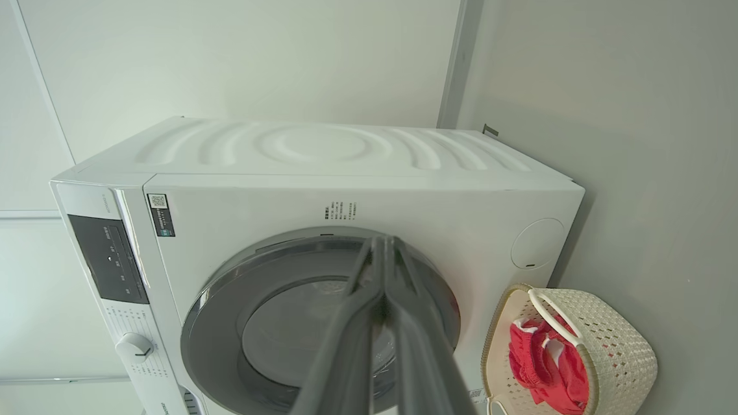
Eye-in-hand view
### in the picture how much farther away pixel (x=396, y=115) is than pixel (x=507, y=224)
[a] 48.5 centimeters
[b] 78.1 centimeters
a

